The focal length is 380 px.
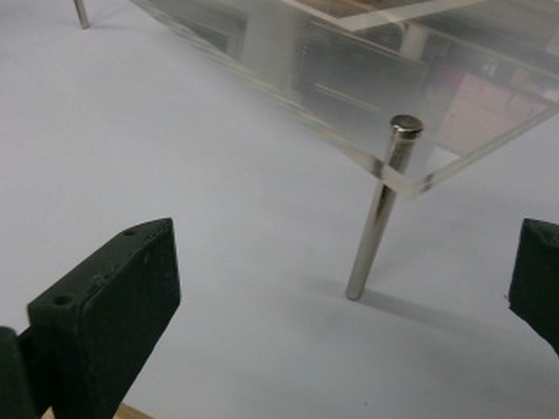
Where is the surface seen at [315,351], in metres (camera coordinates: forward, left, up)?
(0.125, -0.012, -0.047)

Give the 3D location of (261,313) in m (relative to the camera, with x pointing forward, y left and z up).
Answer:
(0.137, 0.006, -0.037)

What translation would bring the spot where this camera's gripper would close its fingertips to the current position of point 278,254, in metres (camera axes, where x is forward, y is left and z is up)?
(0.040, 0.019, -0.011)

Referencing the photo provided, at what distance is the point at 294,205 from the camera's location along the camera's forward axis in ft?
0.542

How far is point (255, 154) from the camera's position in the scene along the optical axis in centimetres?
18.8

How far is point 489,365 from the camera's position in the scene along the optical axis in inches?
4.40

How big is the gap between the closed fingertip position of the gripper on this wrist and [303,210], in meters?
0.053

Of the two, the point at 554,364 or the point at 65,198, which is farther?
the point at 65,198

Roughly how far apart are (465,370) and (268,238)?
85 millimetres

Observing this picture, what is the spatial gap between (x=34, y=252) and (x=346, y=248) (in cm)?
13.3

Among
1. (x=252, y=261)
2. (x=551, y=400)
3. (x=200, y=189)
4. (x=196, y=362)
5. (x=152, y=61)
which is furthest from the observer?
(x=152, y=61)

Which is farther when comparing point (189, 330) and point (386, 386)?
point (189, 330)

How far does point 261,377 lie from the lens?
0.123m

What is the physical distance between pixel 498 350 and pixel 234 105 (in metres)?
0.171

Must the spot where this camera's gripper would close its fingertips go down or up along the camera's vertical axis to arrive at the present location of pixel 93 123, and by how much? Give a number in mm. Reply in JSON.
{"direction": "up", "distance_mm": 56}

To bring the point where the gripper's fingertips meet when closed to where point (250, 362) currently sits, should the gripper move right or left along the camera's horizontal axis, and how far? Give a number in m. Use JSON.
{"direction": "left", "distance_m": 0.028}

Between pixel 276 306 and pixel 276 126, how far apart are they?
99 mm

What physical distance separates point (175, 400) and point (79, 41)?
0.903 ft

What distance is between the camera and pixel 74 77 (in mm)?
259

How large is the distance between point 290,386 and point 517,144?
145 mm

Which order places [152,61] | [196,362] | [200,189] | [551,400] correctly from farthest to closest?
[152,61], [200,189], [196,362], [551,400]

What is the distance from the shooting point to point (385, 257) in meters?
0.142

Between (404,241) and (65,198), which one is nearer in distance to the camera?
(404,241)

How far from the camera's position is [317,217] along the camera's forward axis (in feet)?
0.522

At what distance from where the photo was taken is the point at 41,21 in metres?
0.324

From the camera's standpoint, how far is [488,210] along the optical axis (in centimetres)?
14.7

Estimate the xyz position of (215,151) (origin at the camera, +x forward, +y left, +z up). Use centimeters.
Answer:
(19.3, 3.1, 2.9)
